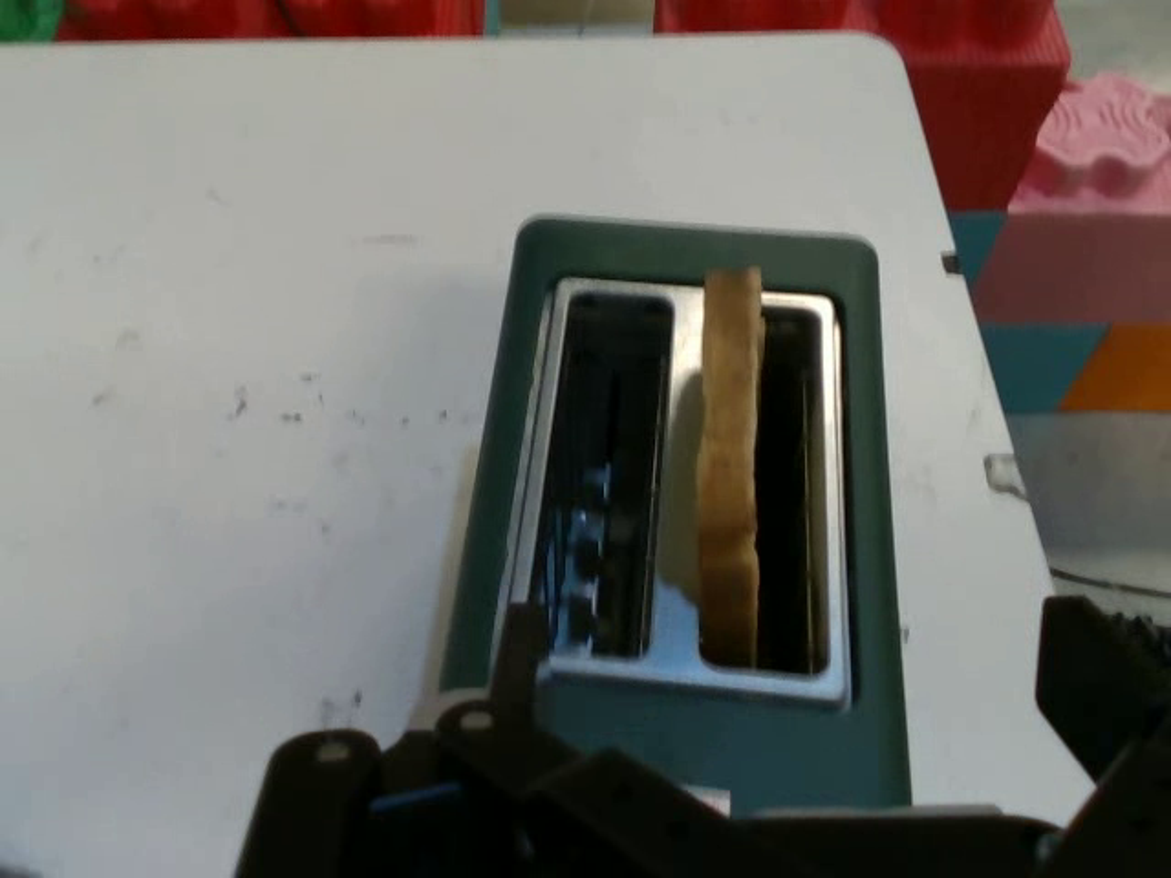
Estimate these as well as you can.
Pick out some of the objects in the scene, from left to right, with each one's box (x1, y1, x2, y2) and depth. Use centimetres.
- green plastic object: [443, 218, 911, 814], 28.3 cm
- red plastic block: [655, 0, 1070, 210], 83.1 cm
- brown bread slice: [697, 269, 763, 668], 29.3 cm
- pink plastic block: [975, 73, 1171, 322], 97.5 cm

